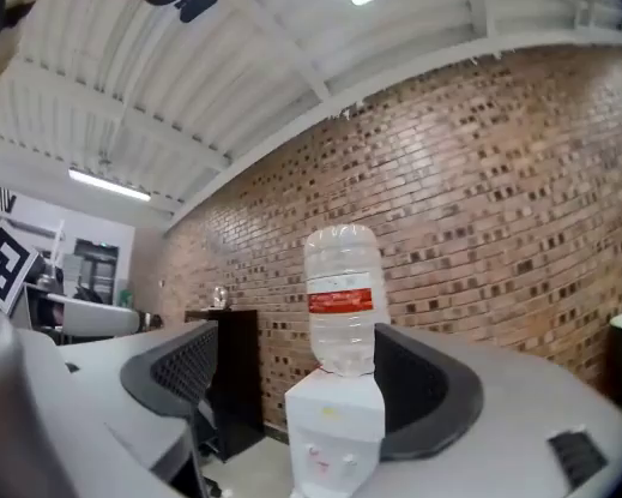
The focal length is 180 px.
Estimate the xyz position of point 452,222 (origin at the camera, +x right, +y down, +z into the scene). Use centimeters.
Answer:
(70.3, -11.7, 77.6)

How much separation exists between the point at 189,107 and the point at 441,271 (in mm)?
2414

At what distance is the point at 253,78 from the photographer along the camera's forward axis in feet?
3.796

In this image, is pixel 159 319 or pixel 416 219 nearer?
pixel 416 219

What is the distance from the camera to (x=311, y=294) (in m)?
0.530

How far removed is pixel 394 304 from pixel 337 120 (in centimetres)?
134.2

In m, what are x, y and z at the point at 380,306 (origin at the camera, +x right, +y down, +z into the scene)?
(0.189, 0.157, 0.473)

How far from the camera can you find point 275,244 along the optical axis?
1.341m

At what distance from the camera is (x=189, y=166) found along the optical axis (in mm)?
2034

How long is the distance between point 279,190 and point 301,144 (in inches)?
17.24

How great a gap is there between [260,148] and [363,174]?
3.979ft

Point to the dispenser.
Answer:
(334, 439)

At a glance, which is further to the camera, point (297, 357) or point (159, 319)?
point (159, 319)

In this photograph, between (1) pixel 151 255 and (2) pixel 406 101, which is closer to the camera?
(2) pixel 406 101

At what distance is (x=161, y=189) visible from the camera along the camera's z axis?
2.323 m

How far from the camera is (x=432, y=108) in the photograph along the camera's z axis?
0.848 m

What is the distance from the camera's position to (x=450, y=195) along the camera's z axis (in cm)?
79.0

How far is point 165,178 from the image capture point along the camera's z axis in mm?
2128
